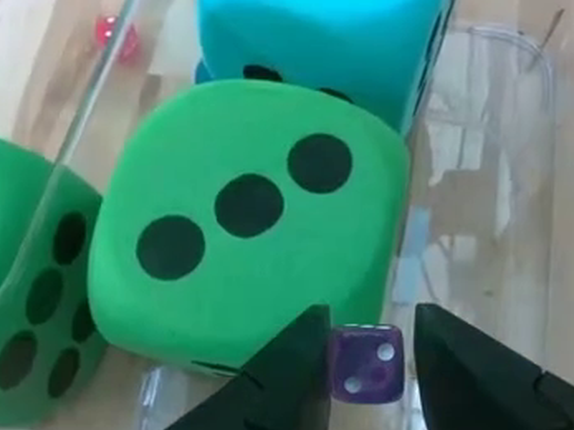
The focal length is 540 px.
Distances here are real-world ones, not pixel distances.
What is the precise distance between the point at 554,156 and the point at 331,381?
17.9cm

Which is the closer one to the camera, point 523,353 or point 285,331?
point 285,331

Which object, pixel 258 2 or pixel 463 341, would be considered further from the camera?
pixel 258 2

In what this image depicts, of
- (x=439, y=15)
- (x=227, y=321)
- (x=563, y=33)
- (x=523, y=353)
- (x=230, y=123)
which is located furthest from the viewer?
(x=563, y=33)

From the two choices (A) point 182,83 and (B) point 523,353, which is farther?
(A) point 182,83

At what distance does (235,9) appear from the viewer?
17.1 centimetres

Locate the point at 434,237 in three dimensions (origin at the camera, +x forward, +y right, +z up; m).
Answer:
(0.216, 0.061, -0.009)

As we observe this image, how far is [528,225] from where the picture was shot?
0.703 ft

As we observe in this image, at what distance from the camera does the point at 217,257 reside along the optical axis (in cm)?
13.1

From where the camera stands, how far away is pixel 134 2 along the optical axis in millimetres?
280

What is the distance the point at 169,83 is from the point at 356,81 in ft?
0.378

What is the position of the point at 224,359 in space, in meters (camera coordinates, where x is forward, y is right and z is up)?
(0.124, -0.014, -0.033)

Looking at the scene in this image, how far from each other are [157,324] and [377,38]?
10.3 cm

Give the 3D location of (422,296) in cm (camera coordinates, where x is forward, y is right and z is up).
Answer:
(20.6, 5.3, -3.2)

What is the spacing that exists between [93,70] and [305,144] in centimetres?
16.5

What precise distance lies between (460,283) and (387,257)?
90 mm

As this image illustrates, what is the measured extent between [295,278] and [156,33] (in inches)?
7.48

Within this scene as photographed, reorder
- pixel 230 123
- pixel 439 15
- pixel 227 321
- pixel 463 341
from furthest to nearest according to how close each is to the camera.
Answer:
pixel 439 15 > pixel 230 123 > pixel 227 321 > pixel 463 341

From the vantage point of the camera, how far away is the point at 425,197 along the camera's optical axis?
0.223m

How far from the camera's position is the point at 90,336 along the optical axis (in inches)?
7.57

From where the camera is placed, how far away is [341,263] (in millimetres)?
127

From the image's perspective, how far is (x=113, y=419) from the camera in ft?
0.654

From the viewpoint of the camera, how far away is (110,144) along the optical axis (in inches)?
9.74
